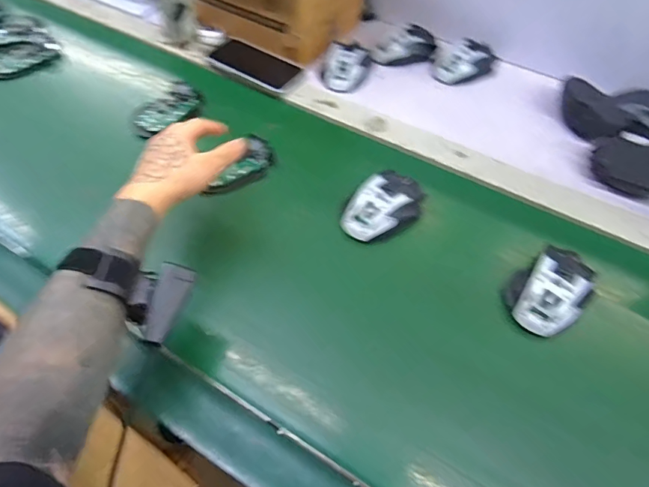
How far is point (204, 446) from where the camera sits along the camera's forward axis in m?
0.37

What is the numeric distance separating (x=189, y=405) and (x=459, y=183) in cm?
43.4

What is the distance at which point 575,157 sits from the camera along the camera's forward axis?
61.7 cm

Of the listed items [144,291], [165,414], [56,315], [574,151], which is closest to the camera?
[56,315]

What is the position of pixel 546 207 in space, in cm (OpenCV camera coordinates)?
(28.7, -4.6, 56.3)

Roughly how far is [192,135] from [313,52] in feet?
1.18

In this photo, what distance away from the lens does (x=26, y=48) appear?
67.9 cm

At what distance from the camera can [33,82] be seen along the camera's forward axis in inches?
25.66

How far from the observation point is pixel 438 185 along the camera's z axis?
570mm

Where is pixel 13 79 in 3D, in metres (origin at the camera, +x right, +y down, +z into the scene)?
(-0.501, -0.264, 0.646)

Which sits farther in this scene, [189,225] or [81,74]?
[81,74]

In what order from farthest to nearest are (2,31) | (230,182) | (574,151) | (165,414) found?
(2,31) → (574,151) → (230,182) → (165,414)

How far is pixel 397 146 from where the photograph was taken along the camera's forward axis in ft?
2.00

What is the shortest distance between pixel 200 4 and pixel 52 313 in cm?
61.1

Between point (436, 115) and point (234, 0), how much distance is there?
0.37 meters

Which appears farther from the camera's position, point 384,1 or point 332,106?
point 384,1

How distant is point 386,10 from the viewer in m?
0.82

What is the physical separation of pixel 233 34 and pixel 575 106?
0.55m

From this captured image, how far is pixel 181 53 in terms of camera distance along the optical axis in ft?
2.30

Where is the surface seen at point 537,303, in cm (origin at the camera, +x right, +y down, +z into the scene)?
(22.7, 6.4, 46.4)

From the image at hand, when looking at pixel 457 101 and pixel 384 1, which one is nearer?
pixel 457 101

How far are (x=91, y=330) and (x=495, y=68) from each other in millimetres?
726

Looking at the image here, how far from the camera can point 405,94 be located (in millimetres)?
686
